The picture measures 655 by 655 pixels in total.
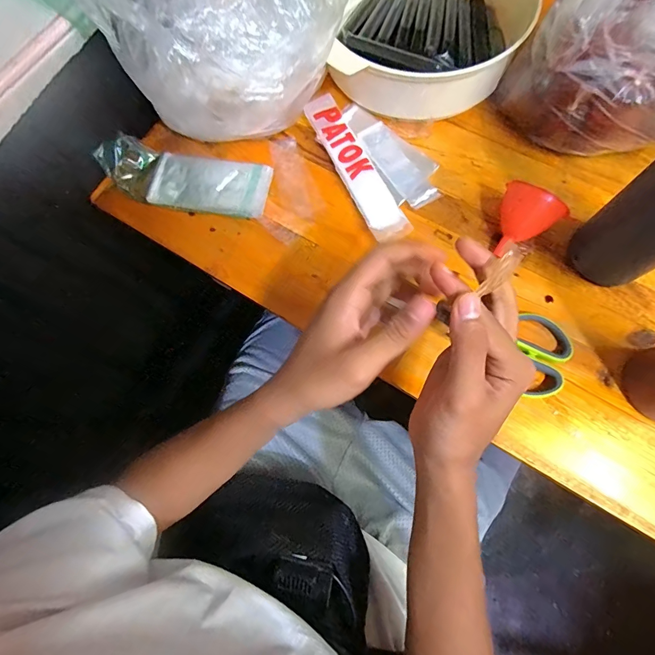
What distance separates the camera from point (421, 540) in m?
0.293

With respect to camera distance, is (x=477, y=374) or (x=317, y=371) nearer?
(x=477, y=374)

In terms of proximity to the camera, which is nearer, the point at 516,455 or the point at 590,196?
the point at 516,455

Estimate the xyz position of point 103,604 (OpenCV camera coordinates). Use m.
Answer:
(-0.160, 0.198, 0.273)

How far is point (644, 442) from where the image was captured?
34.0cm

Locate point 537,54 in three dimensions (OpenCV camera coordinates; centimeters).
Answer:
(21.2, -27.6, 38.6)

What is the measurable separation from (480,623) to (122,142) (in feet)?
1.824

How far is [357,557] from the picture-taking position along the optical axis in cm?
41.8

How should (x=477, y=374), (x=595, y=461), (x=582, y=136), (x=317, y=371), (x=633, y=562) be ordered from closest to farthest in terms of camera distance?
(x=477, y=374), (x=317, y=371), (x=595, y=461), (x=582, y=136), (x=633, y=562)

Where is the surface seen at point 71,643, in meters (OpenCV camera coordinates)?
(-0.157, 0.194, 0.235)

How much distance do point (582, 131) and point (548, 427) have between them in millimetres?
304

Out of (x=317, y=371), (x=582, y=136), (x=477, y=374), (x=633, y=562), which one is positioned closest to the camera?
(x=477, y=374)

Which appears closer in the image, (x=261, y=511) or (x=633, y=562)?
(x=261, y=511)

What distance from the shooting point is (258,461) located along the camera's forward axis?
0.505 meters

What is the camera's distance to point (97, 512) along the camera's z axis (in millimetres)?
317

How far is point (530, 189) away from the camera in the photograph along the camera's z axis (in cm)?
37.0

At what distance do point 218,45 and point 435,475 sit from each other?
1.346 feet

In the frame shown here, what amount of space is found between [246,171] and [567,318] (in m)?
0.373

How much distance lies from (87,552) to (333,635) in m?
0.240

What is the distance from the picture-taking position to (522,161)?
1.399ft

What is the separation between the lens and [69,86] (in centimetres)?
35.2

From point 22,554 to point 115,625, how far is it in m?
0.085

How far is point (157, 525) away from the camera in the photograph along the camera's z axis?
35.8 cm
